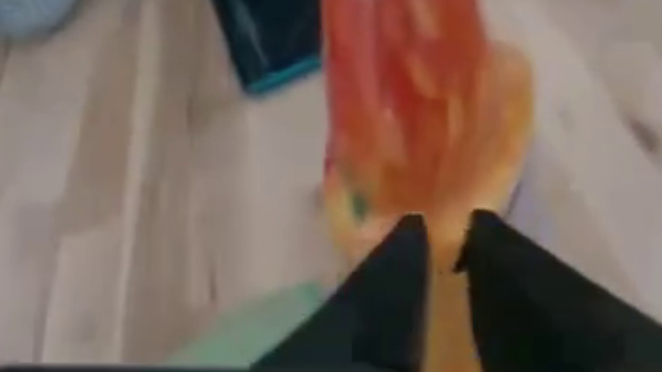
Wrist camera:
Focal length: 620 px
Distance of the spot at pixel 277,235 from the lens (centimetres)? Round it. Its depth is about 36 cm.
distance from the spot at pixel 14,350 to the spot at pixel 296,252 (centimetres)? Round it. ~17 cm
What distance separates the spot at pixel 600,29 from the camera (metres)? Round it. The spot at pixel 600,29 sits about 0.38 m away.
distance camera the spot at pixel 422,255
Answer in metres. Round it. It's about 0.09 m away.
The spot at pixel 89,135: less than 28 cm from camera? Nope.
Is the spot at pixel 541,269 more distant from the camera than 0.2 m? Nope.
